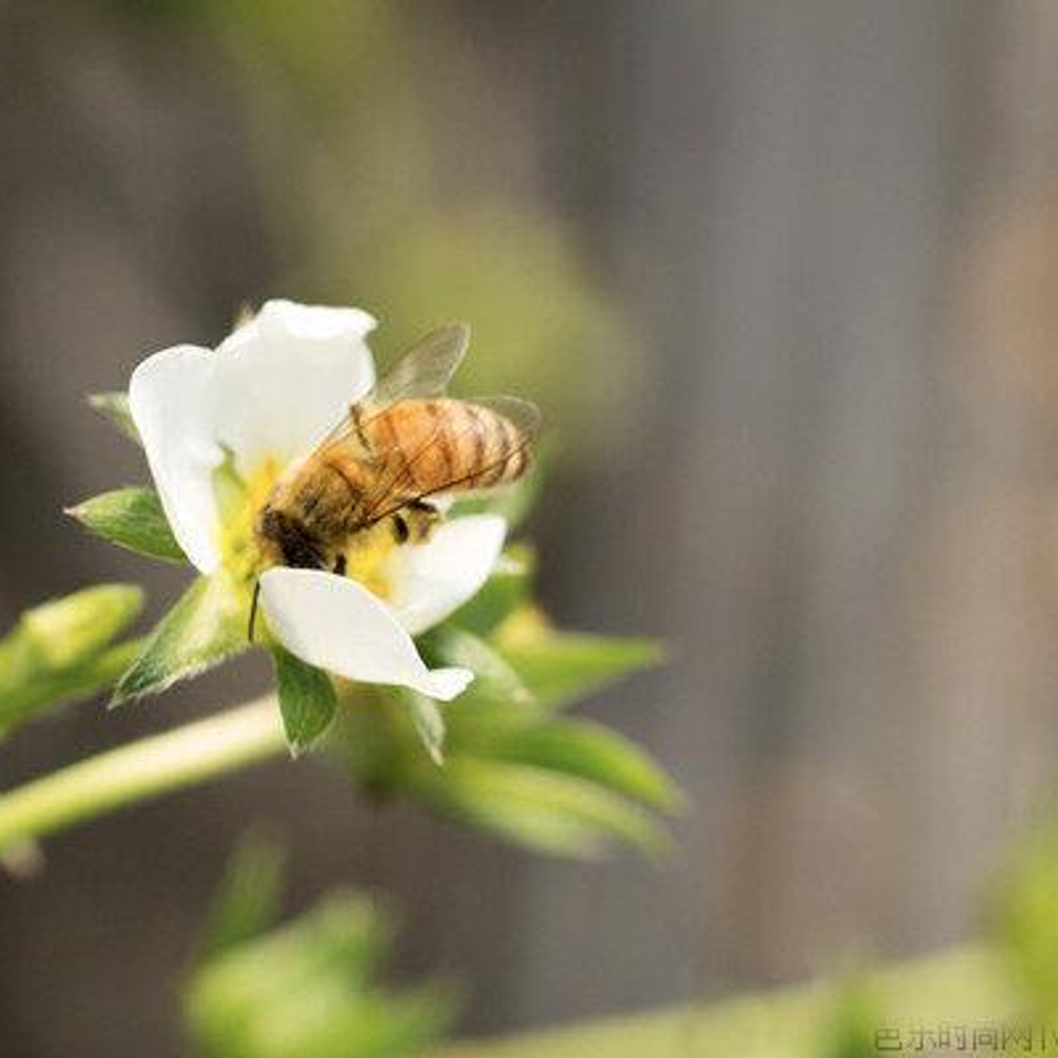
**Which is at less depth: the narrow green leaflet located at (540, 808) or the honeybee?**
The honeybee.

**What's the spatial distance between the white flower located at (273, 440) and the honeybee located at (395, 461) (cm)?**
0.5 cm.

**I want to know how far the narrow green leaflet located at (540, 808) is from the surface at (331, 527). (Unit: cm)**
2.9 cm.

